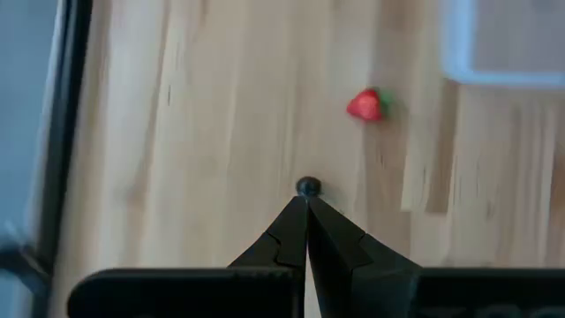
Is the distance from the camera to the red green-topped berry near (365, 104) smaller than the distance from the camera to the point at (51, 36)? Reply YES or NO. YES
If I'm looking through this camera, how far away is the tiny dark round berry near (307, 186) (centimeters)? Roughly 28 cm from the viewpoint.
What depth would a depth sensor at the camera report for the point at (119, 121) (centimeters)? Its depth is about 32 cm.
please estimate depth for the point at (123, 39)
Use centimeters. About 32 cm.
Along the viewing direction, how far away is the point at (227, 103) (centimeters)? The point at (227, 103) sits about 30 cm away.
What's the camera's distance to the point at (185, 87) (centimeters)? The camera is 31 cm from the point at (185, 87).
